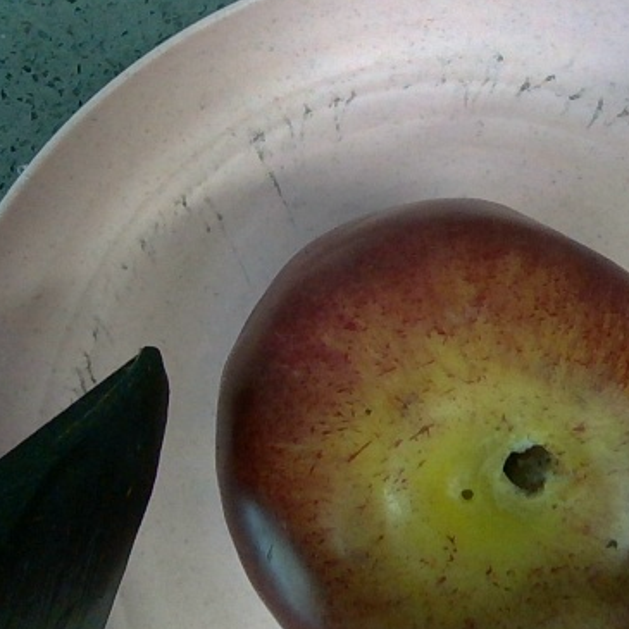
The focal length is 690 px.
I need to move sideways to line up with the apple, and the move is 0.3 centimeters to the right.
